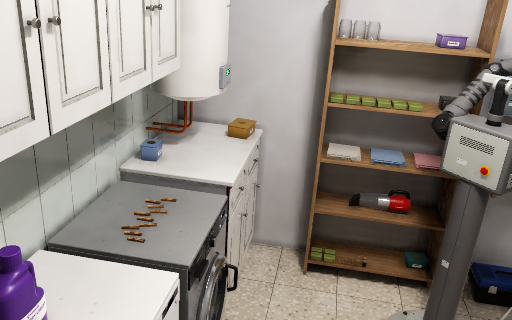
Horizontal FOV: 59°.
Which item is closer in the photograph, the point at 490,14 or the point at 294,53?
the point at 490,14

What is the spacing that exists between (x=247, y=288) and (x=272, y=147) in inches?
37.19

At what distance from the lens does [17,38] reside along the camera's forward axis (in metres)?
1.022

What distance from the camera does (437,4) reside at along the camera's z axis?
260.6 centimetres

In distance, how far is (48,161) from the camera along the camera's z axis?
173.1 cm

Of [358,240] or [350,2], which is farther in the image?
[358,240]

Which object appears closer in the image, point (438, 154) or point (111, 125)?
point (111, 125)

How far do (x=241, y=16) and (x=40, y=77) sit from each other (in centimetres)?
190.1

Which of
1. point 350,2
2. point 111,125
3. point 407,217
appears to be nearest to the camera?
point 111,125

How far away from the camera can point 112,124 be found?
2.209 m

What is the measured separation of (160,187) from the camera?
7.386ft

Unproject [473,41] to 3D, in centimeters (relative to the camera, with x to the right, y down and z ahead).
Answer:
(126.6, -69.0, 264.2)

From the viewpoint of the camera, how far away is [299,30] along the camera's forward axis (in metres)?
2.796

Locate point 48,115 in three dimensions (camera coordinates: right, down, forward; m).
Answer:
(-0.536, -0.115, 1.173)

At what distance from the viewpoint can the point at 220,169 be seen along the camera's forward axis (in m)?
2.380

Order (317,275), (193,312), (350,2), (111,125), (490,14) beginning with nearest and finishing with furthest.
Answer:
(193,312), (111,125), (490,14), (350,2), (317,275)

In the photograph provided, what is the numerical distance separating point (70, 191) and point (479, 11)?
2369 mm

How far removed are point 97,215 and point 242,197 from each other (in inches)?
36.67

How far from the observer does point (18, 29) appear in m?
1.027

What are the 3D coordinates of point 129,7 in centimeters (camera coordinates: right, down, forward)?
(-42.7, -51.5, 153.3)

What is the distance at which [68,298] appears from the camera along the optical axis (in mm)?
1463

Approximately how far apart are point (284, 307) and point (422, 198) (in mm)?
1174

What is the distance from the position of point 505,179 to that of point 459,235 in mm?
369
